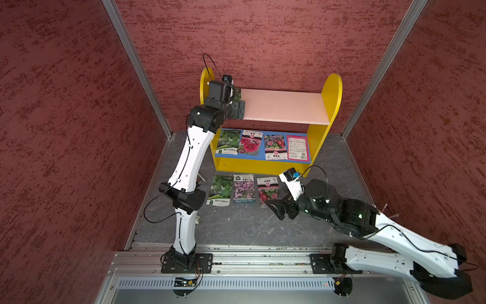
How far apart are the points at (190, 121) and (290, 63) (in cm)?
63.8
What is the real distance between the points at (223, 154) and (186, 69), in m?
0.467
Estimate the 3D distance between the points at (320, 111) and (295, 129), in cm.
49.7
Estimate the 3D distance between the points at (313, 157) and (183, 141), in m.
0.806
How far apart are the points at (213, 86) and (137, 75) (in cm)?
63.4
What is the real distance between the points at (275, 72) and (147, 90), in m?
0.688
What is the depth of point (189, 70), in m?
0.931
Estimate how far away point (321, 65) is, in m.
0.908
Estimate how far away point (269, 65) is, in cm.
90.8
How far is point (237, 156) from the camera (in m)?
0.941
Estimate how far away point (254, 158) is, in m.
0.942
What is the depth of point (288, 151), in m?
0.950
